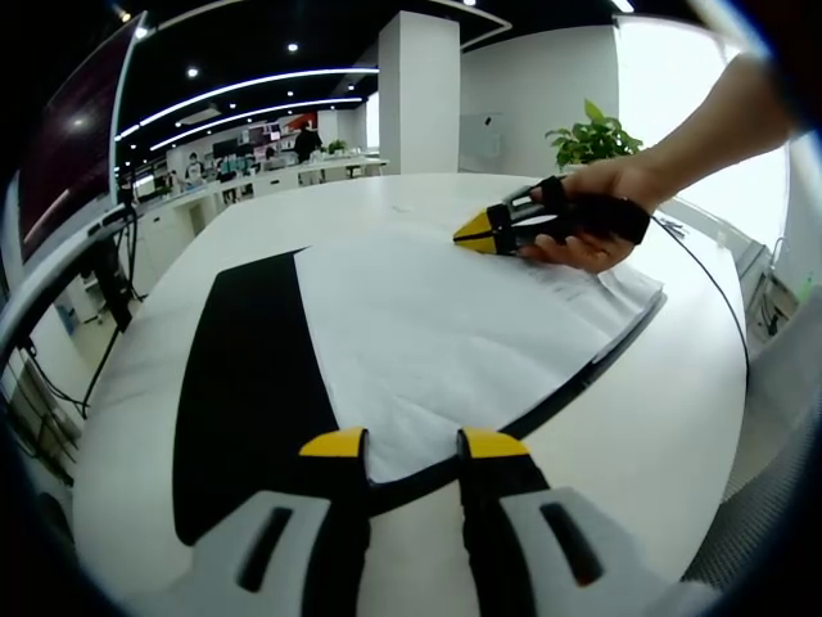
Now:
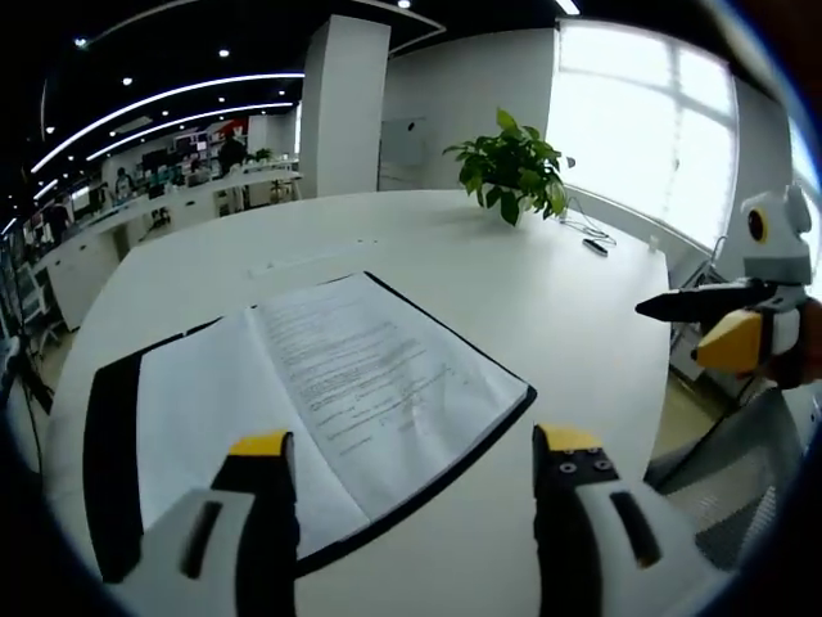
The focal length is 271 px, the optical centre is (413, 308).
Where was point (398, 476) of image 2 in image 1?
[614, 320]
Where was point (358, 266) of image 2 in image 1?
hidden
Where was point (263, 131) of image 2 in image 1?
[334, 125]
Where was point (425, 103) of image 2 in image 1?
[499, 98]
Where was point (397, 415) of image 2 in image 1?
[594, 287]
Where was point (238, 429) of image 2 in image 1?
[462, 291]
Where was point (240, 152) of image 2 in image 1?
[315, 143]
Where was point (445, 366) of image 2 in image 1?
hidden
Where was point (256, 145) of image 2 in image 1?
[327, 139]
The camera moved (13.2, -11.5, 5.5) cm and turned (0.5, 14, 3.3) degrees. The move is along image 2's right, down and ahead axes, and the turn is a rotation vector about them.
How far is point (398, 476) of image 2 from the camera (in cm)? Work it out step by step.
In image 1: (614, 320)
Lens distortion: too large to triangulate
Estimated depth ~ 16.5 cm
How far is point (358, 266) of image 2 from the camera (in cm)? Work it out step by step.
In image 1: hidden, so can't triangulate
Estimated depth ~ 45.6 cm
